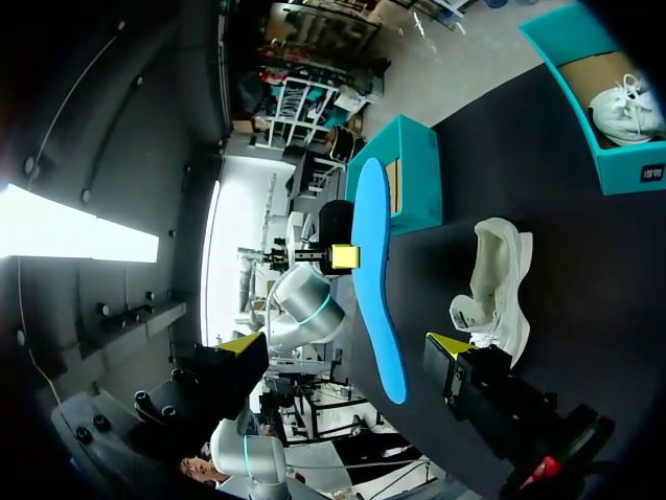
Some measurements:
Pixel (439, 86) is at a depth of 1.47 m.
From where the picture was taken, pixel (248, 242) is about 4.58 m away.
Pixel (277, 403) appears at a camera distance of 4.10 m.
The distance between the lens and pixel (358, 358) is 0.88 m.
Between pixel (369, 239) and pixel (509, 175), the greater distance from the camera belongs to pixel (509, 175).
The estimated depth of pixel (450, 86) from the camera is 1.34 m.
